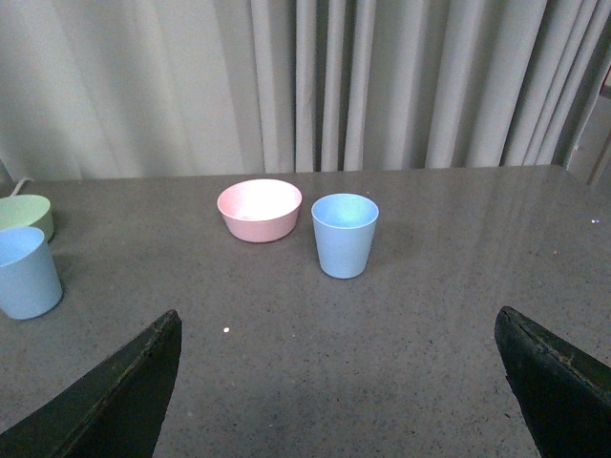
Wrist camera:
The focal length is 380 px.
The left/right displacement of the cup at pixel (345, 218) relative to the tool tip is 3.9 centimeters to the right.
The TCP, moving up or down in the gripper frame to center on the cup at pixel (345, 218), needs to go 15.0 centimeters down.
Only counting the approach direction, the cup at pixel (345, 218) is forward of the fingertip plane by 34.1 centimeters.
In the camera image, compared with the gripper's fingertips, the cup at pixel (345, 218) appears higher.
